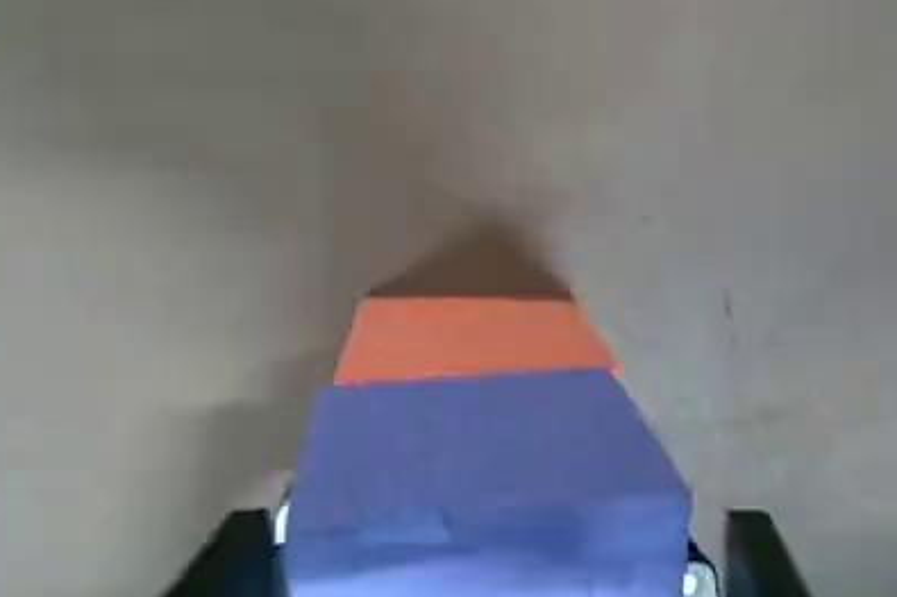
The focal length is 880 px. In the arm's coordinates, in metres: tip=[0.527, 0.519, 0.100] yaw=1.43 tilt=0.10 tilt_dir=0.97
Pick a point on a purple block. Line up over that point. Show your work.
Purple block: at (489, 543)
Where the gripper would land: (506, 527)
Offset right in the image ≈ -0.003 m
Offset up in the image ≈ 0.018 m
Image right, in the arm's axes = (cos(yaw), sin(yaw)) = (cos(1.43), sin(1.43)) = (0.140, 0.990)
Image up, in the arm's axes = (-sin(yaw), cos(yaw)) = (-0.990, 0.140)
Move = offset right · image right + offset up · image up = -0.003 · (0.140, 0.990) + 0.018 · (-0.990, 0.140) = (-0.018, 0.000) m
Goal = tip + move = (0.527, 0.519) + (-0.018, 0.000) = (0.509, 0.519) m
Length of the move = √((-0.018)² + 0.000²) = 0.018 m
Already lined up (within 0.02 m)? 0.018 < 0.02, so yes
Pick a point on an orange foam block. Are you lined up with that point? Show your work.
Orange foam block: at (403, 339)
Where the gripper would land: (506, 527)
Offset right in the image ≈ -0.021 m
Offset up in the image ≈ 0.020 m
Image right, in the arm's axes = (cos(yaw), sin(yaw)) = (cos(1.43), sin(1.43)) = (0.140, 0.990)
Image up, in the arm's axes = (-sin(yaw), cos(yaw)) = (-0.990, 0.140)
Move = offset right · image right + offset up · image up = -0.021 · (0.140, 0.990) + 0.020 · (-0.990, 0.140) = (-0.023, -0.018) m
Goal = tip + move = (0.527, 0.519) + (-0.023, -0.018) = (0.504, 0.501) m
Length of the move = √((-0.023)² + (-0.018)²) = 0.029 m
Lined up (within 0.02 m)? 0.029 ≥ 0.02, so no
